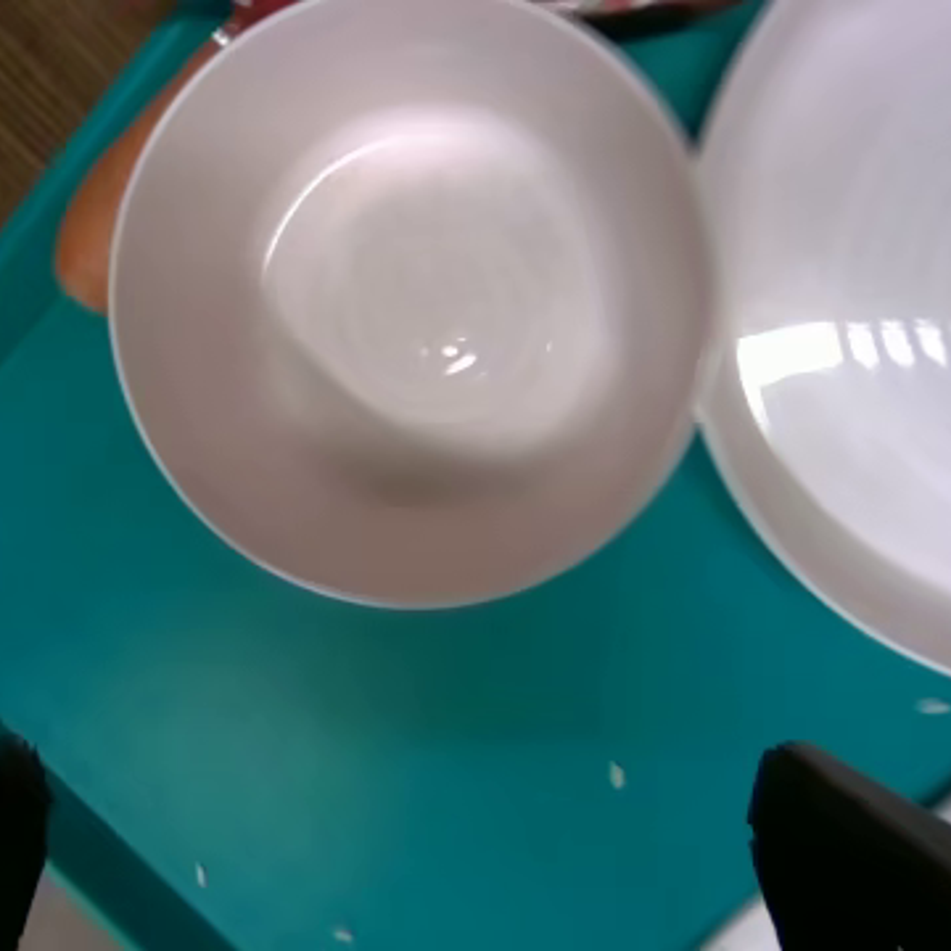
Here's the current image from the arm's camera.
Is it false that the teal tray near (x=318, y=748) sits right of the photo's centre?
yes
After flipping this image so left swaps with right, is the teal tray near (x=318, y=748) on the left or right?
right
